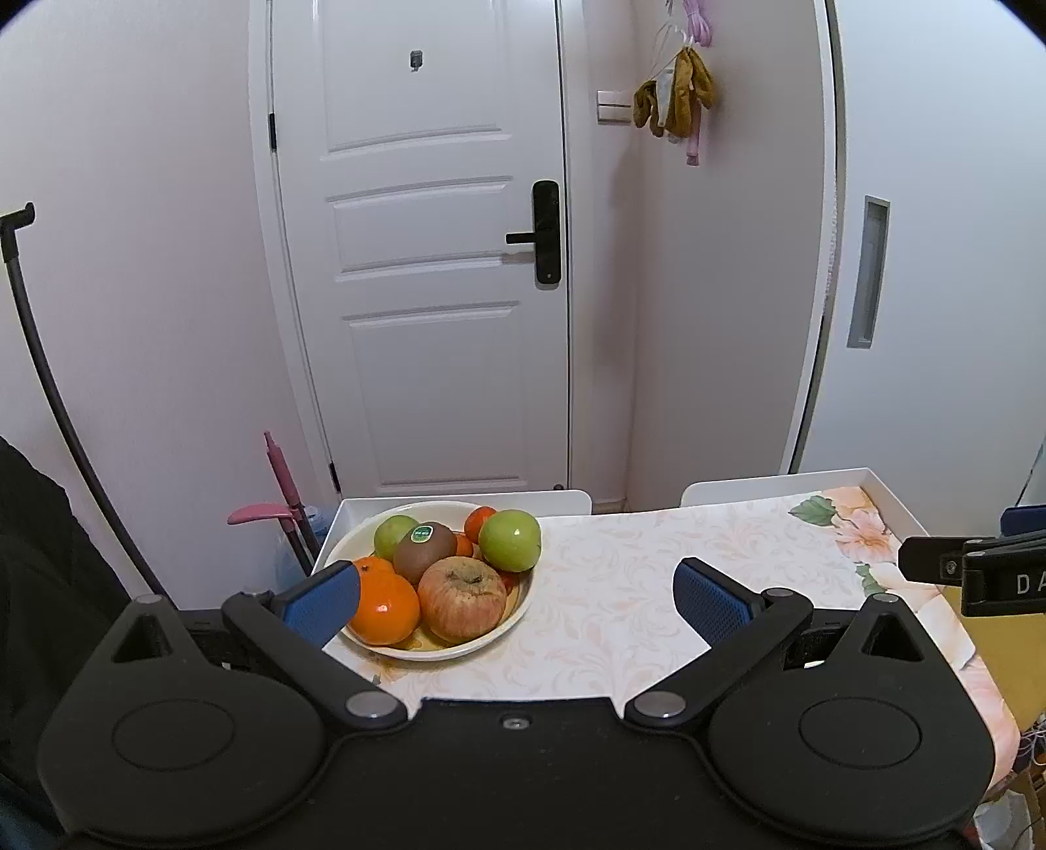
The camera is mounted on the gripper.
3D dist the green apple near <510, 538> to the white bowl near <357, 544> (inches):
7
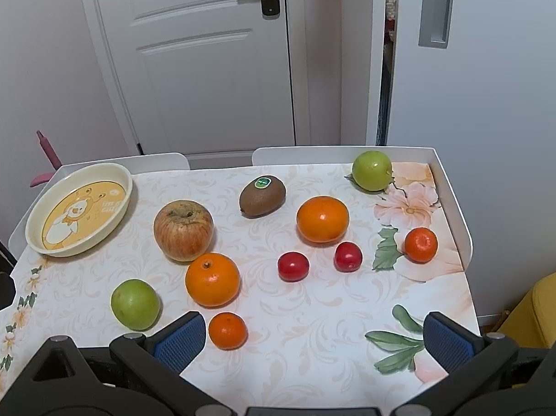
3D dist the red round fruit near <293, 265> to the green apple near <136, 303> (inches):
7
